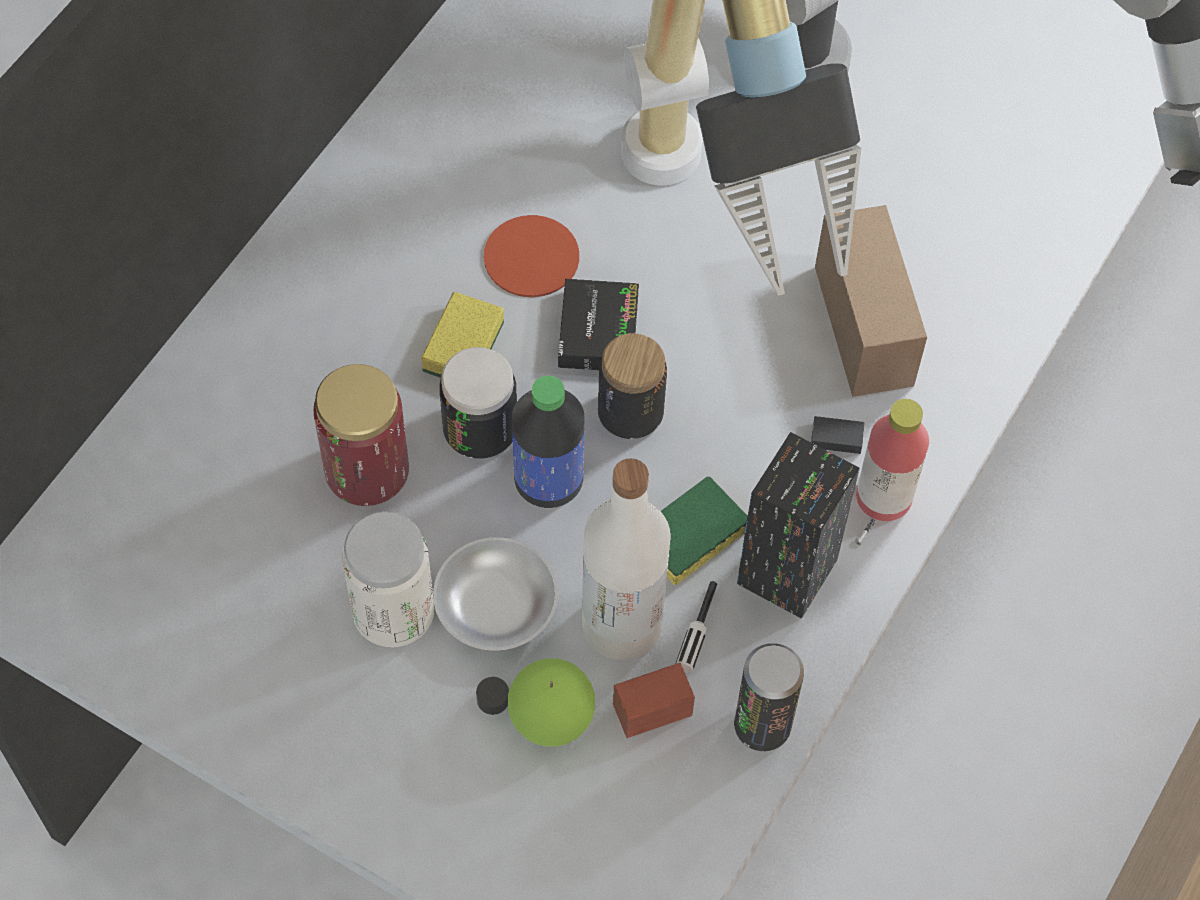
### Quick one: depth of the bottle at 548,444? Reply in plain English.
Along the camera's viewing axis, the bottle at 548,444 is 214 centimetres out.

### what is distance of the block at 653,700 to the camera
Reply in plain English.
The scene depth at the block at 653,700 is 210 centimetres.

### How far from the camera would you say the bowl at 495,593 is? Reply in plain English.
The z-distance from the camera to the bowl at 495,593 is 220 centimetres.

### how far the sponge at 701,527 from the bottle at 548,444
Reply in plain English.
Going straight from the sponge at 701,527 to the bottle at 548,444 covers 18 centimetres.

### The bowl at 495,593 and the block at 653,700: distance? Reply in plain English.
The distance separating the bowl at 495,593 and the block at 653,700 is roughly 20 centimetres.

### What's the depth to point 875,294? Reply in plain English.
The camera sees point 875,294 at a depth of 226 centimetres.

### I need to know which is nearer the camera, point 925,579 or the sponge at 701,527. Reply in plain English.
Between point 925,579 and the sponge at 701,527, the one more in the foreground is the sponge at 701,527.

